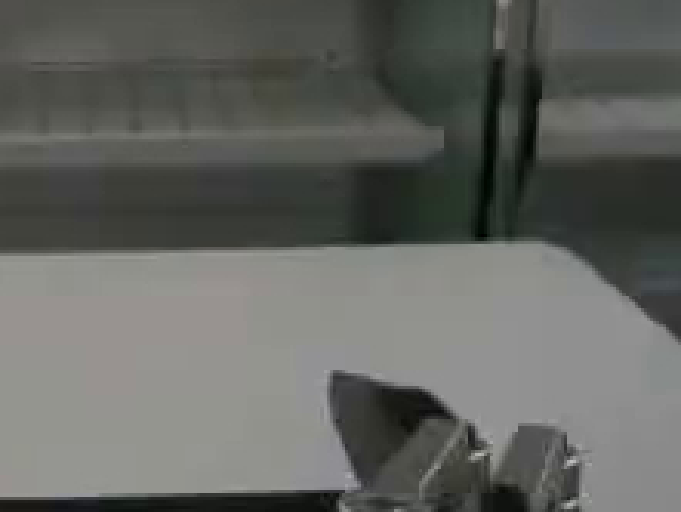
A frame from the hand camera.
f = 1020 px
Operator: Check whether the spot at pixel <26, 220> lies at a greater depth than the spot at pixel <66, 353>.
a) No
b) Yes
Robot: b)
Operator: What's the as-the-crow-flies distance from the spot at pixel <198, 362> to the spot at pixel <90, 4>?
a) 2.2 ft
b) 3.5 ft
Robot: b)
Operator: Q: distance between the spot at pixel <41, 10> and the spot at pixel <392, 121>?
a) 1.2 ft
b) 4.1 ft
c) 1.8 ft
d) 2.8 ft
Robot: c)
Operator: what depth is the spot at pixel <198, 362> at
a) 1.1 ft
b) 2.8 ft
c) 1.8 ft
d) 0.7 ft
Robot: c)
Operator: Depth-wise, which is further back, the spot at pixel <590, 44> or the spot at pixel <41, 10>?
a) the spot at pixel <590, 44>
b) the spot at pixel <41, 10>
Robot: a)
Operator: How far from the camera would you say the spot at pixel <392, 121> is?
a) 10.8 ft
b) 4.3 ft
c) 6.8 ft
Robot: b)
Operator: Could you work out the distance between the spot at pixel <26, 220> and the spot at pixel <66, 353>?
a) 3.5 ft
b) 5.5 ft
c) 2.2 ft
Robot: a)
